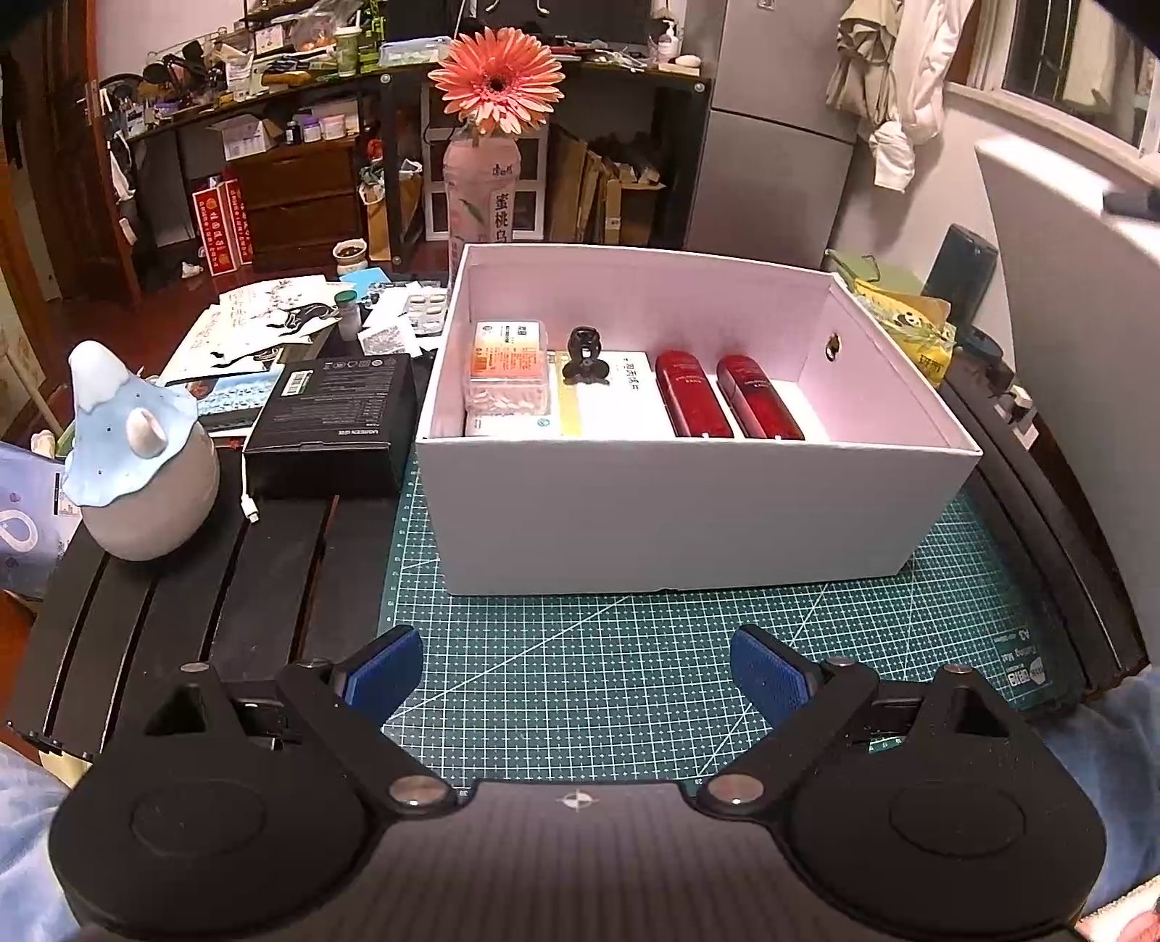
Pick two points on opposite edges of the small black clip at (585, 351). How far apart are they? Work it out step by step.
Physical span: about 4.2 cm
Edge pixels: (585, 326), (585, 383)
Span in the image = 383 - 326 = 57 px
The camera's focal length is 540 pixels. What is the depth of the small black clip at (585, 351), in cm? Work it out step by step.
Depth = focal length * physical span / span in the image = 540 * 4.2 / 57 = 39.8 cm
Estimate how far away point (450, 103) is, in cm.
29.3
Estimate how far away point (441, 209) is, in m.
1.76
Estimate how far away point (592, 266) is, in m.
0.36
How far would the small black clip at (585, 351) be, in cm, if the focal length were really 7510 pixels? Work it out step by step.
Depth = focal length * physical span / span in the image = 7510 * 4.2 / 57 = 553.4 cm
